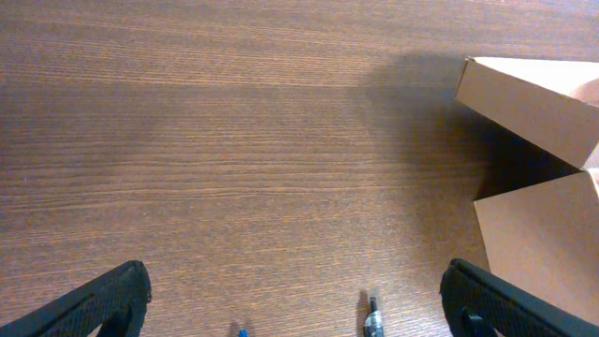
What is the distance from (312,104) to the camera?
287mm

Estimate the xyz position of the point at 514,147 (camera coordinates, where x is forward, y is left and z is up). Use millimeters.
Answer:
(316, -224, 23)

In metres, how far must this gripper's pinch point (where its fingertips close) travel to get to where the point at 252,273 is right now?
0.148

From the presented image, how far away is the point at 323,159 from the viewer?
27.2cm

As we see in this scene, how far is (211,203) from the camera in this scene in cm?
24.2

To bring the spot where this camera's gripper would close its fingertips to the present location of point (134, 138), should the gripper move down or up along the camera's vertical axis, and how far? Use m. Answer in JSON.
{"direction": "up", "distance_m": 0.059}

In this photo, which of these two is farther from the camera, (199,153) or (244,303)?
(199,153)

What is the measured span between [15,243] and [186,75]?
0.179m

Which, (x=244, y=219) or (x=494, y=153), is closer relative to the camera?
(x=244, y=219)

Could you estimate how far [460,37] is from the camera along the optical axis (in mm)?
352

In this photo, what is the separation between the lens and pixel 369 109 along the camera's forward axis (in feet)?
0.975

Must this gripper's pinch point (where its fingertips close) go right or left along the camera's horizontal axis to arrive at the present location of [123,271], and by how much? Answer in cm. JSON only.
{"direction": "left", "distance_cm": 4.8}

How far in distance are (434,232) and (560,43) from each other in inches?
12.62

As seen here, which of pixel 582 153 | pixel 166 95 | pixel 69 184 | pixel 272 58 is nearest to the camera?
pixel 582 153

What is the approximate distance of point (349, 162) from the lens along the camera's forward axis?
276 millimetres

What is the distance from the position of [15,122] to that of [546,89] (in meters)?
0.395

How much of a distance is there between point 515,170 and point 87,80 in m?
0.410

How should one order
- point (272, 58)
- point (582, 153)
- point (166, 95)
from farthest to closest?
point (272, 58)
point (166, 95)
point (582, 153)

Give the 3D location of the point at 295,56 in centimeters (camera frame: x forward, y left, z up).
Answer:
(30.1, 0.5, 11.2)

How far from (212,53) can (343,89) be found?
12.9cm

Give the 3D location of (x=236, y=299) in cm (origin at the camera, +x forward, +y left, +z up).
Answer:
(22.4, 4.7, -9.6)

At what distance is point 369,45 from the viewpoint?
0.323 metres

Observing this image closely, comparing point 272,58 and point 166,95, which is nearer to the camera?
point 166,95

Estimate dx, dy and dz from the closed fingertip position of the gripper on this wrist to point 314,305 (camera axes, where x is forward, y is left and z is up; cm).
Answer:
(13.7, -1.2, -7.1)

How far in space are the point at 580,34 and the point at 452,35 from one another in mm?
194

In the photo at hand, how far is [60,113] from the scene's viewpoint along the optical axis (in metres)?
0.243

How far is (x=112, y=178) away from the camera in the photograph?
0.235m
